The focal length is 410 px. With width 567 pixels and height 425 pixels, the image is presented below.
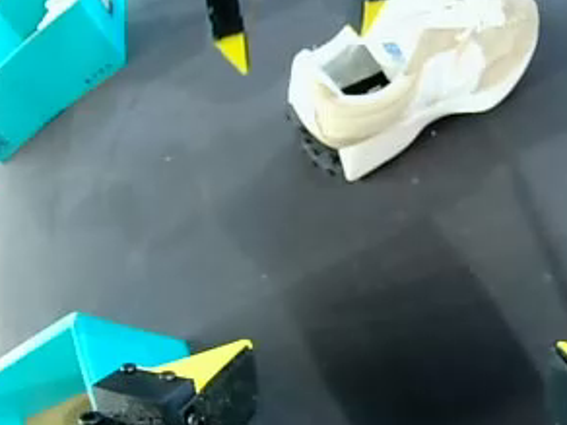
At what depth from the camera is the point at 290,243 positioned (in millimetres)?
375

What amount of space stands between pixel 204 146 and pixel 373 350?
27.7 cm

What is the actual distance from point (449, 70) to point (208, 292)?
0.992 feet

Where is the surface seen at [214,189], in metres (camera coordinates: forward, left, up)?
(0.424, 0.072, 0.023)

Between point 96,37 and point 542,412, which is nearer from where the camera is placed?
point 542,412

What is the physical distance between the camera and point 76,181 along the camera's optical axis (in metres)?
0.504

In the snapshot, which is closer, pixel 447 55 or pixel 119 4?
pixel 447 55

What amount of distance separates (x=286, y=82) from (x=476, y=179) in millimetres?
237

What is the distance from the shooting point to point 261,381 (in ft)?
1.105

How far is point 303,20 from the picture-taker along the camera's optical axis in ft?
1.598

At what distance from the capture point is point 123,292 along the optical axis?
41.5 cm

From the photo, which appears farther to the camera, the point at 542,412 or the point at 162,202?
the point at 162,202

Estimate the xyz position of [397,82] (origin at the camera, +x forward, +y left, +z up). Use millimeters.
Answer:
(313, -89, 106)

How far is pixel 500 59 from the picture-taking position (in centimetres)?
33.8

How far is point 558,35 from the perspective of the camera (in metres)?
0.369

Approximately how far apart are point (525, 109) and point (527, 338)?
228 mm

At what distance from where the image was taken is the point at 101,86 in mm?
567
